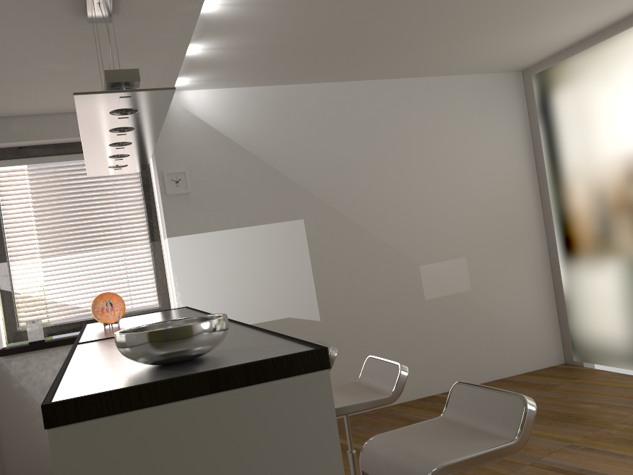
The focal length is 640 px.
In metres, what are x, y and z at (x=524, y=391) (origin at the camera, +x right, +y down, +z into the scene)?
(1.69, 1.25, 5.15)

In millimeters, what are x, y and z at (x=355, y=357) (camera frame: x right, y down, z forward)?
(320, 994, 5281)

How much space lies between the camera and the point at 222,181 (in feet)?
16.5

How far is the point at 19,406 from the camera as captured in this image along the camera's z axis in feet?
15.0

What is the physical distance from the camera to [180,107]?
16.3 feet

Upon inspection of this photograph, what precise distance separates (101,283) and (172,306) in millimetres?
587

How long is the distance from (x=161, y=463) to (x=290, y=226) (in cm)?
379

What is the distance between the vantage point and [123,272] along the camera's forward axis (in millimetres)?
5056

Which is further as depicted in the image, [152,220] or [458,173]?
[458,173]

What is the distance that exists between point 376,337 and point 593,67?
2787 millimetres

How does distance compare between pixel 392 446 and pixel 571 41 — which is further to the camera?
pixel 571 41

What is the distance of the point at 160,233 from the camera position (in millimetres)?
5382

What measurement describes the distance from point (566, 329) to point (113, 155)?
14.3 ft

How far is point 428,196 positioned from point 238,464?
14.2 ft

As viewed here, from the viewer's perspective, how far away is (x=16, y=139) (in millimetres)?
4704

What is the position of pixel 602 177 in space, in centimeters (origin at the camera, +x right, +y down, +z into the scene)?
(232, -49, 517)

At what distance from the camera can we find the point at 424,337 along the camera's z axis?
549 cm

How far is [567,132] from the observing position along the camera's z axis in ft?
18.0

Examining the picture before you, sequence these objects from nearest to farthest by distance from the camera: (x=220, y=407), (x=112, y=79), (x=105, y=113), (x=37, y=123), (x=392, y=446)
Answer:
(x=220, y=407) → (x=392, y=446) → (x=112, y=79) → (x=105, y=113) → (x=37, y=123)

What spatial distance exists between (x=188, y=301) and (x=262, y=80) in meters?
1.80

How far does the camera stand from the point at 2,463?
14.9 ft

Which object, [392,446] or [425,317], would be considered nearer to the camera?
[392,446]

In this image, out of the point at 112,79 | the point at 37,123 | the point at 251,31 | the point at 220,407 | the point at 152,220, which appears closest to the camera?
the point at 220,407
